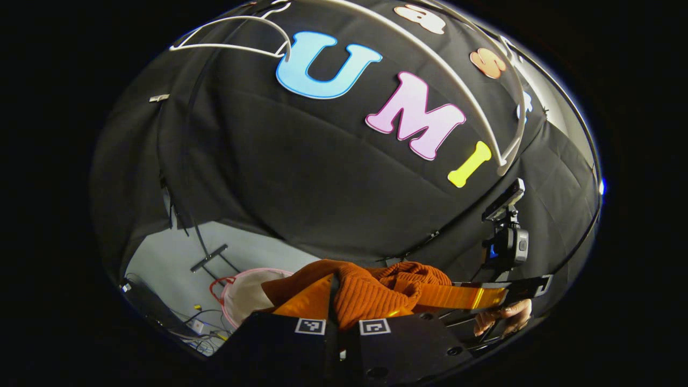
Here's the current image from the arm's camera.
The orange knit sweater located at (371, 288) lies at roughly 9.3 cm from the camera.
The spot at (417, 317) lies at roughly 6.1 cm from the camera.
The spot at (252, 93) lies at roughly 45.5 cm from the camera.
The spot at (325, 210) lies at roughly 87.7 cm from the camera.
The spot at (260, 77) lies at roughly 41.2 cm from the camera.
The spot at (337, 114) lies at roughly 52.6 cm from the camera.
